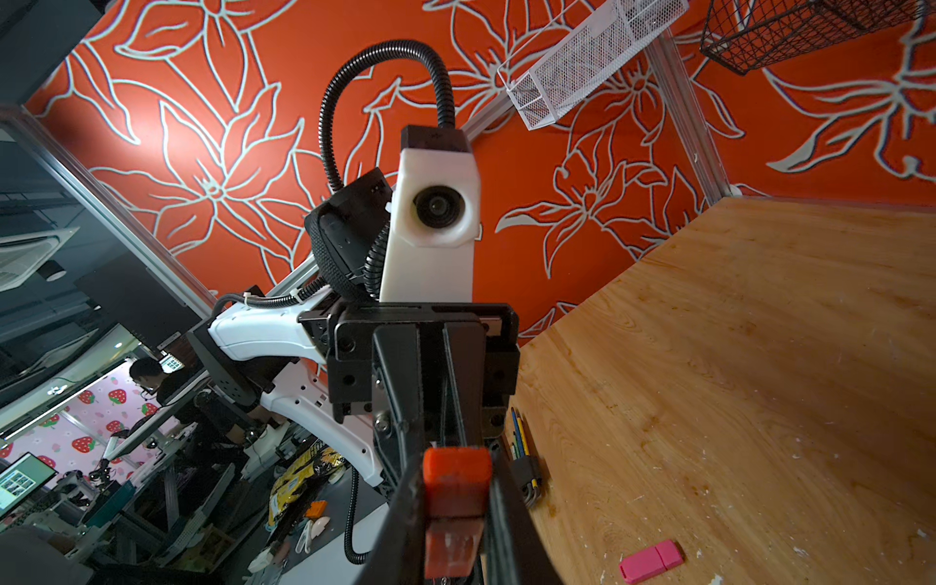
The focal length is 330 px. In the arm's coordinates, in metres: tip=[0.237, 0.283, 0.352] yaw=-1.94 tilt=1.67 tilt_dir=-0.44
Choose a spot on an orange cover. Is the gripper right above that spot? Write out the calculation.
Orange cover: at (452, 546)
Spot straight below the gripper: below the image
Offset right in the image ≈ -0.008 m
Offset up in the image ≈ -0.014 m (measured parallel to the ground, though from here the point appears above the landing spot)
Image right, in the arm's axes = (cos(yaw), sin(yaw)) = (cos(-1.94), sin(-1.94)) = (-0.361, -0.933)
Image up, in the arm's axes = (-sin(yaw), cos(yaw)) = (0.933, -0.361)
Move = offset right × image right + offset up × image up = -0.008 × (-0.361, -0.933) + (-0.014) × (0.933, -0.361) = (-0.010, 0.013) m
Goal = tip + move = (0.237, 0.283) + (-0.010, 0.013) = (0.227, 0.296) m
Distance to move = √((-0.010)² + 0.013²) = 0.016 m
Lined up (within 0.02 m)? 0.016 < 0.02, so yes
